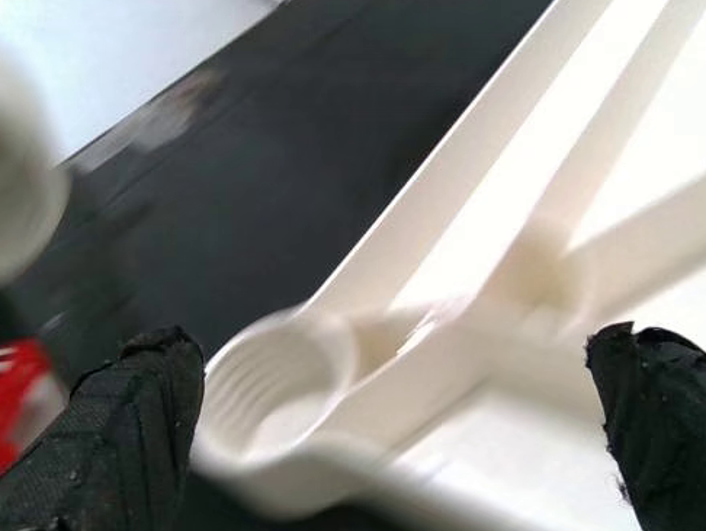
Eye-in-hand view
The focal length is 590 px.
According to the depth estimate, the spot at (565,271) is 189 mm from the camera.
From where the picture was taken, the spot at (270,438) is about 194 mm away.
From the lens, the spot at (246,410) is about 203 mm away.
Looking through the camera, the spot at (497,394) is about 163 mm away.
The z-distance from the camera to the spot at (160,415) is 81 mm.
